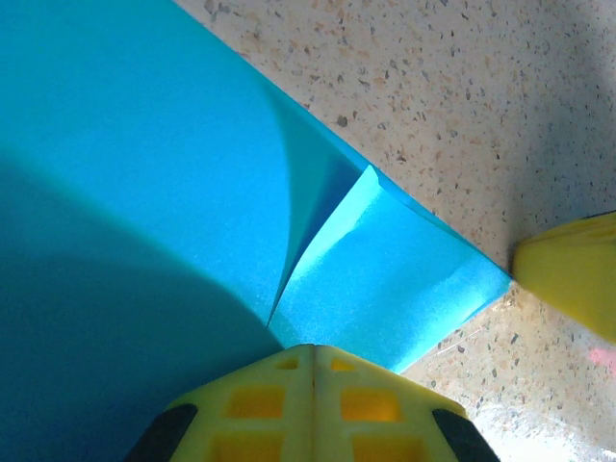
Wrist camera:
What distance separates the point at (344, 346) from the camera (inches)? Number only.
=> 3.9
Which is the more faraway one, the point at (454, 61) or the point at (73, 226)?
=> point at (454, 61)
Does the point at (493, 241) appear closer to the camera than the point at (181, 414) in this picture?
=> No
Estimate the camera's range to the point at (258, 391). Answer in inches. Number only.
=> 2.8
Estimate the distance from the camera to the point at (559, 14). Answer in inches. Number only.
=> 7.2
